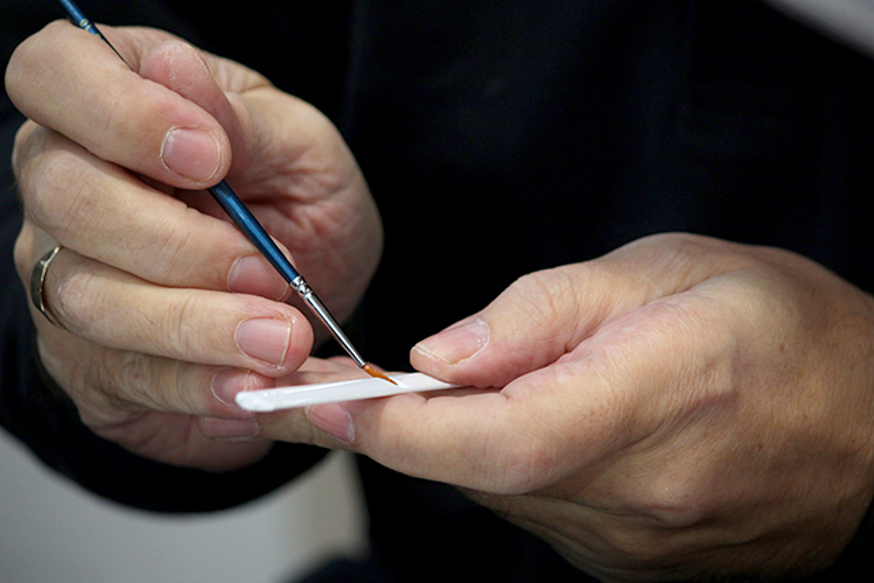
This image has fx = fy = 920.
Query: How far from the camera would you say the blue brush handle at [253, 230] is? Give it in cm. Just the number.
Result: 20.9
Query: How far from the camera would you say the silver ring at [40, 286] is? Give it in cm. Just the number.
Result: 21.4
Query: The silver ring at [40, 286] to the blue brush handle at [253, 230], how far? Give it in cm. Just the number.
Result: 5.3
